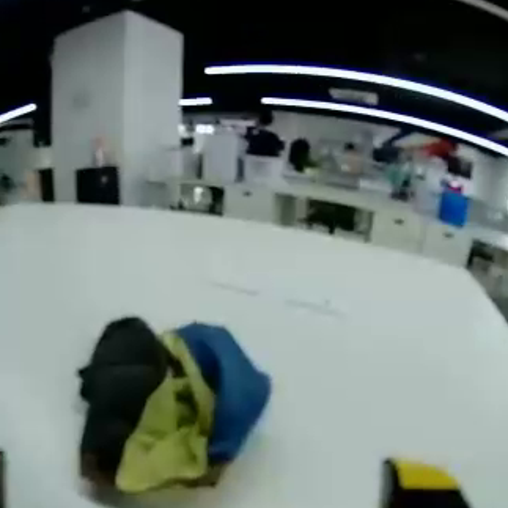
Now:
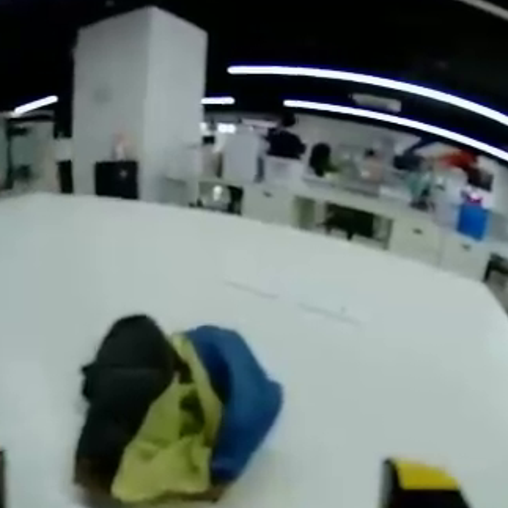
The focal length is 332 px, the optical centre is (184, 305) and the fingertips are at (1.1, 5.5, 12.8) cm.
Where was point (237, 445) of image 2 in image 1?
[230, 432]
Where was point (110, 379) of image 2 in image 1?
[109, 378]
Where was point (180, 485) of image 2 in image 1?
[180, 472]
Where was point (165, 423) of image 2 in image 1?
[163, 416]
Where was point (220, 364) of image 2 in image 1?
[211, 358]
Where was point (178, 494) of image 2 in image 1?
[178, 480]
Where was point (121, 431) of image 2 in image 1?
[122, 425]
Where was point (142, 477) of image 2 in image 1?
[143, 467]
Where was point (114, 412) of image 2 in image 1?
[114, 409]
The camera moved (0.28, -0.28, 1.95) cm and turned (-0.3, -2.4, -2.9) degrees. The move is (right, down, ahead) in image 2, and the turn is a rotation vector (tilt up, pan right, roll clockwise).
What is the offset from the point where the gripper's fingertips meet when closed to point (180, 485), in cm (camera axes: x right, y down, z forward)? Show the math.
Match in image 1: (180, 472)
Lens distortion: too large to triangulate
Depth ≈ 22.6 cm
Right of the camera ≈ -0.4 cm
Down from the camera ≈ 13.7 cm
From the fingertips = (right, down, depth) - fingertips = (-0.4, 13.7, 22.6) - (1.1, 5.5, 12.8) = (-1.5, 8.2, 9.8) cm
Between the fingers? no
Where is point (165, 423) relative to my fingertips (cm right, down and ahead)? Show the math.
Match in image 1: (163, 416)
Lens distortion: too large to triangulate
Depth ≈ 28.0 cm
Right of the camera ≈ -1.7 cm
Down from the camera ≈ 10.5 cm
From the fingertips = (right, down, depth) - fingertips = (-1.7, 10.5, 28.0) - (1.1, 5.5, 12.8) = (-2.8, 5.0, 15.2) cm
Between the fingers? no
